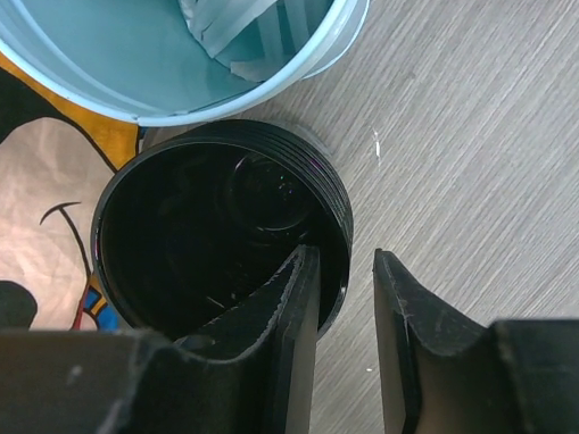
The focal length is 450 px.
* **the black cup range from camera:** 21.3 centimeters.
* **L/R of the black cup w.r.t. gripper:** Left.
